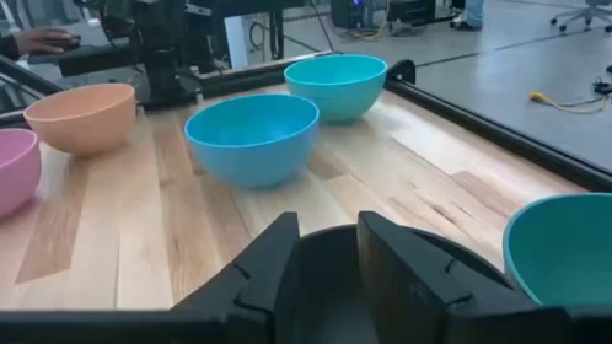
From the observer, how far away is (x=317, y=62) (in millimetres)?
642

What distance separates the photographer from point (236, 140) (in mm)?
505

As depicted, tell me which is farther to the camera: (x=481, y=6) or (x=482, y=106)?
(x=481, y=6)

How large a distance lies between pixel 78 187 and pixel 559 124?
2.731 meters

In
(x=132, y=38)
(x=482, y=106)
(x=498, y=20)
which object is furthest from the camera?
(x=498, y=20)

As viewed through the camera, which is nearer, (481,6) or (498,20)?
(481,6)

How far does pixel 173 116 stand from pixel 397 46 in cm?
400.6

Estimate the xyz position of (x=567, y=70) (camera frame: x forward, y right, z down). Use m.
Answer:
(3.291, 2.128, -0.830)

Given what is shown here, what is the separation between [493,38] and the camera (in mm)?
4234

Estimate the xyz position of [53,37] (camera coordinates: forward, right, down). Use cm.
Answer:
(91.3, -60.8, -32.3)

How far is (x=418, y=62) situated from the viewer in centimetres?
376.4

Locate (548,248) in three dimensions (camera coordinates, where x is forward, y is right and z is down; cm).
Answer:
(28.2, 16.7, 5.3)

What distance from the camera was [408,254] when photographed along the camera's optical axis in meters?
0.079

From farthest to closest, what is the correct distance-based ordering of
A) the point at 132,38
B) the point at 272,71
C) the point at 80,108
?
1. the point at 272,71
2. the point at 132,38
3. the point at 80,108

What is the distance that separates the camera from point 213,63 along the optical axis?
0.982m

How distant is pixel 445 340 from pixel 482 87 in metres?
3.425

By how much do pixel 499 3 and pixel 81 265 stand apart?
6.296 meters

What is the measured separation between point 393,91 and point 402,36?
429.9 cm

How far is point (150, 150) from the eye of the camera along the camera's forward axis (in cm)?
56.5

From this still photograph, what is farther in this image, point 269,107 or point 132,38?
point 132,38

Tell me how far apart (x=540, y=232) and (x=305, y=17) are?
538.6 cm

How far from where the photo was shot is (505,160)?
18.44 inches

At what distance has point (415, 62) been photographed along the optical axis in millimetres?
3764
